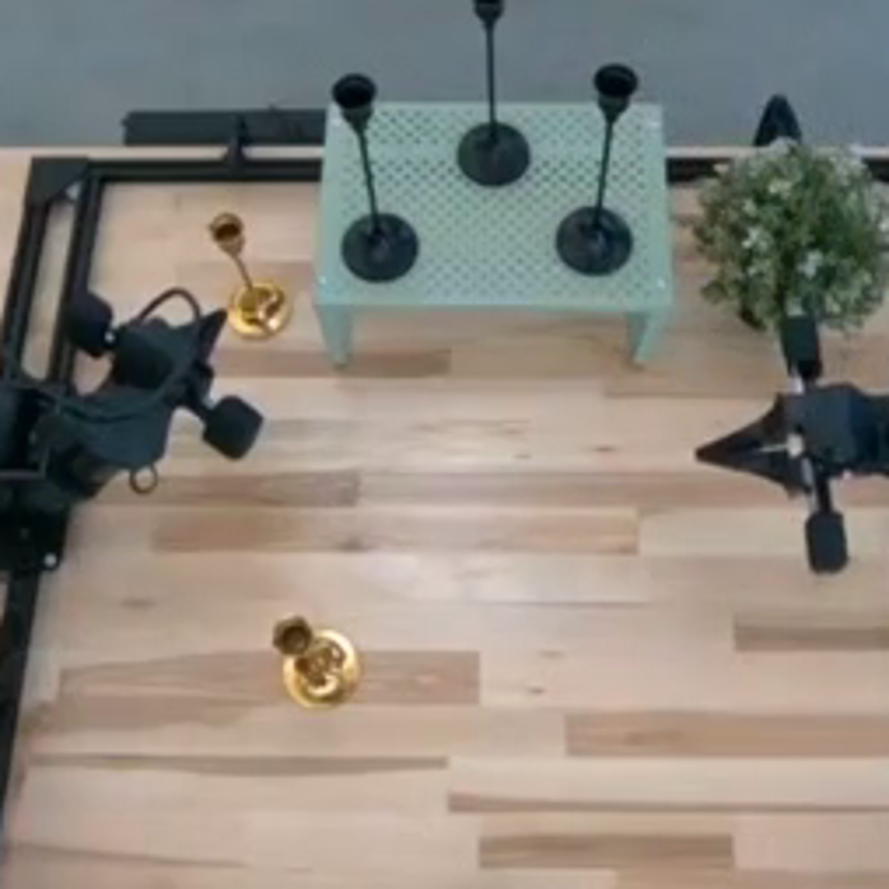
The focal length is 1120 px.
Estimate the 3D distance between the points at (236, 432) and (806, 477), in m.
0.45
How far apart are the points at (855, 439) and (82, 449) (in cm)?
54.0
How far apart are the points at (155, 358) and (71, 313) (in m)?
0.12
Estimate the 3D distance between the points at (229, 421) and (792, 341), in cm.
44.7
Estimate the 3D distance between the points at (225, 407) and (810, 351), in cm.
46.1
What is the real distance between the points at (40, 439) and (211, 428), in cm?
14.6
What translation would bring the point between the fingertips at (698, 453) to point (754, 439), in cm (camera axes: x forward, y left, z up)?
-1.8, -3.9, 1.3
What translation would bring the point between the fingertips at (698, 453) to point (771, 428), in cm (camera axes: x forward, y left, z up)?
-3.3, -4.8, 2.2
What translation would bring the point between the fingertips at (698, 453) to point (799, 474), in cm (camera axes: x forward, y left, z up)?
-4.4, -6.6, -1.0
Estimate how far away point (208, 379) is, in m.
0.93
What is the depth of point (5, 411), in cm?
84.5
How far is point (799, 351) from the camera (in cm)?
83.6
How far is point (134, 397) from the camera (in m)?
0.88
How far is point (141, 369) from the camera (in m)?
0.86
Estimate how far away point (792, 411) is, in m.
0.83
